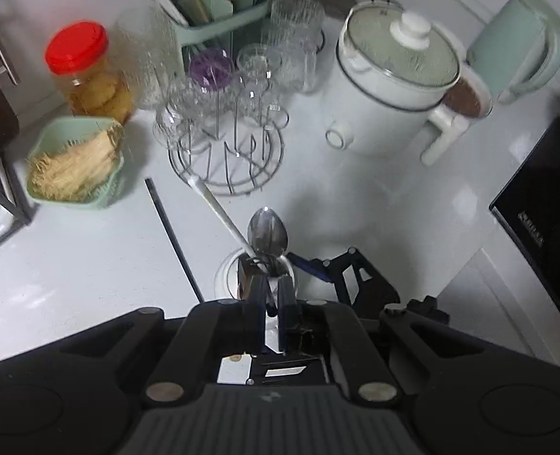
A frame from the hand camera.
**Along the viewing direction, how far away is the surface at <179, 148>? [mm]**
518

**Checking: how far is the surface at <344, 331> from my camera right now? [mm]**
89

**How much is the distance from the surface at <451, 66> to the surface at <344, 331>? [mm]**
460

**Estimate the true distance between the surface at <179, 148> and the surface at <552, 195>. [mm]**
704

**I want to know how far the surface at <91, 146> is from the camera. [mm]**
413

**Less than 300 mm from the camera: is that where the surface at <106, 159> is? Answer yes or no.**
no

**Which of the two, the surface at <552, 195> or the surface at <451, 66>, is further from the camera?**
surface at <552, 195>

